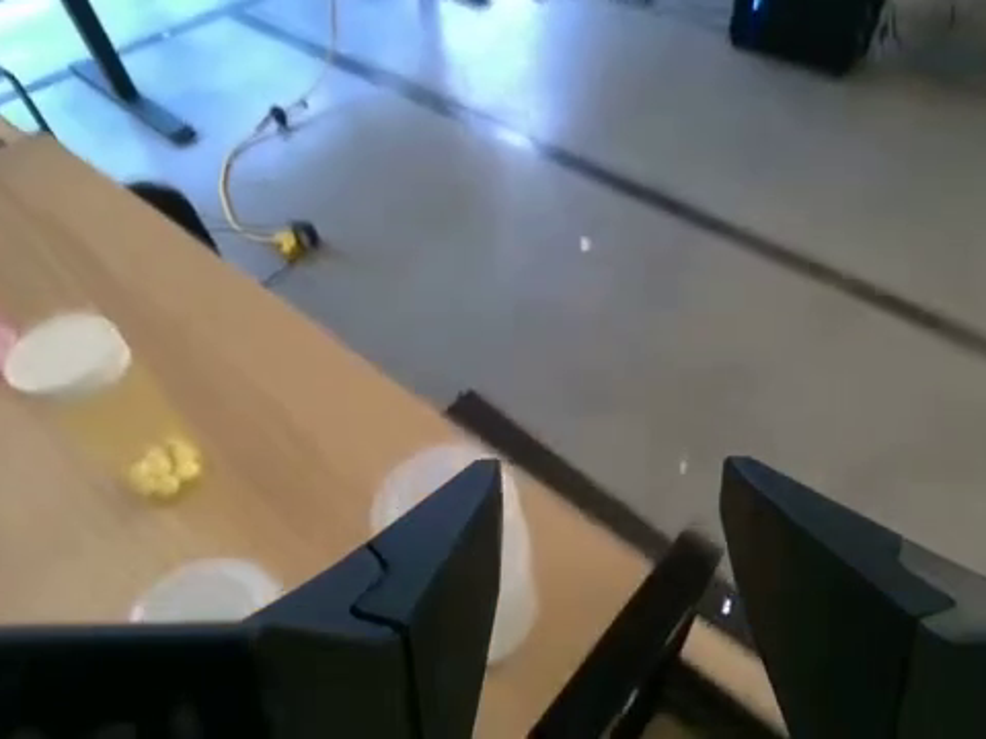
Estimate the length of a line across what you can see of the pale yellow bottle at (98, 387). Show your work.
Real size ≈ 6.5 cm
Edges: (32, 327), (198, 478)
Apparent size = sqrt((198 - 32)^2 + (478 - 327)^2) = 224 px
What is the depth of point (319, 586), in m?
0.07
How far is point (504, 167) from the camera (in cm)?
204.9
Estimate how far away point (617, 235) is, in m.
1.84
